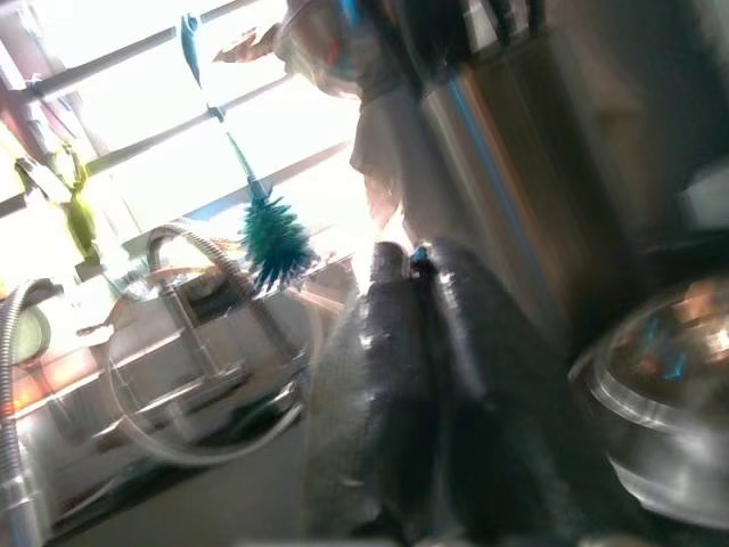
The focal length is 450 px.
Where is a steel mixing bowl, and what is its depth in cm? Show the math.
Pixel: (652, 384)
Endpoints: (649, 303), (649, 508)
Span in the image = 508 - 303 = 205 px
Real span ≈ 10.3 cm
Depth = focal length * real span / span in the image = 450 * 10.3 / 205 = 22.6 cm
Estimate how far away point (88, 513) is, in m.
0.465
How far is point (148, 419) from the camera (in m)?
0.480
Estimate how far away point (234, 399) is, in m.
0.507
